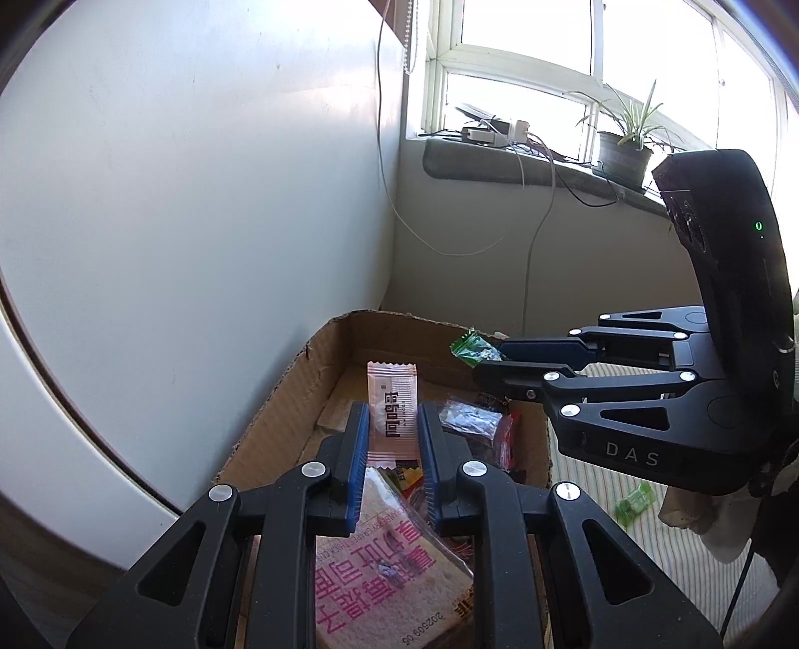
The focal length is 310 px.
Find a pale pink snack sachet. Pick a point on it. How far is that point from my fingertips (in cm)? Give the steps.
Where the fingertips would meet: pixel (393, 412), depth ≈ 13.1 cm
Pale pink snack sachet: pixel (392, 410), depth ≈ 12.1 cm
Forward = object depth - fingertip depth = 12.1 - 13.1 = -1.0 cm
Right of the fingertips ≈ 0.0 cm
Down from the fingertips ≈ -0.3 cm
Straight-line distance = √(forward² + right² + down²) = √((-1.0)² + 0.0² + (-0.3)²) = 1.0 cm
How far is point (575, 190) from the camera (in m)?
0.481
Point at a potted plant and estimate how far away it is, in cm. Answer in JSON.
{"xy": [624, 145], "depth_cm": 41.5}
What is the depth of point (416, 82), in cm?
50.5
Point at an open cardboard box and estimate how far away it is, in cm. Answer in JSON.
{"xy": [280, 400], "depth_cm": 18.4}
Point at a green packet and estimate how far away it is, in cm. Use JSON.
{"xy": [473, 346], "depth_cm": 17.0}
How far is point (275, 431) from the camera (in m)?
0.177
